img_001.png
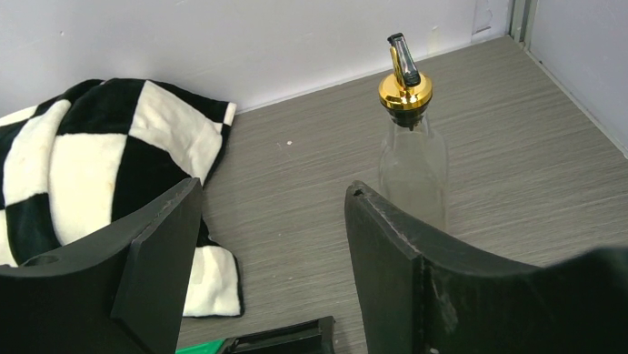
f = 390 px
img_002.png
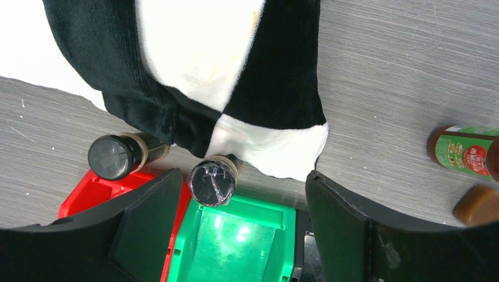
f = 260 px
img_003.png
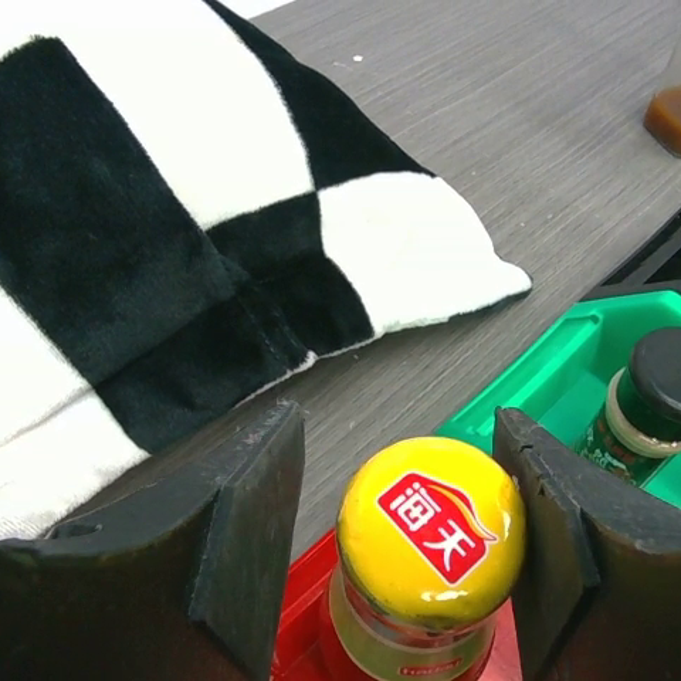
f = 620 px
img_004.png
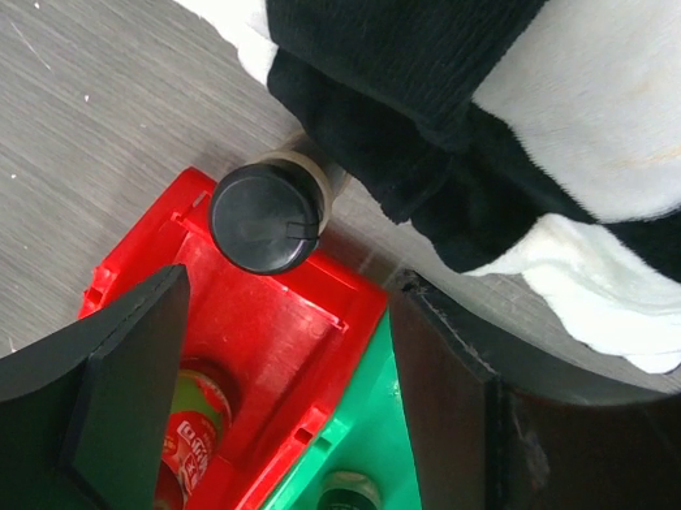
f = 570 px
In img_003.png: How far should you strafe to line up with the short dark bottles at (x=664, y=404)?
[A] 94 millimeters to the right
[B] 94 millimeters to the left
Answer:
A
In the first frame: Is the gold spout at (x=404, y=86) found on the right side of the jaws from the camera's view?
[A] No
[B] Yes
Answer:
B
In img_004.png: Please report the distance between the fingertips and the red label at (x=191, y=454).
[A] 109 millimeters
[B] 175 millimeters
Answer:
B
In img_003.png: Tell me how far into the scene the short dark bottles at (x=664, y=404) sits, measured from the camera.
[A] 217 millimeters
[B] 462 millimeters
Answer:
A
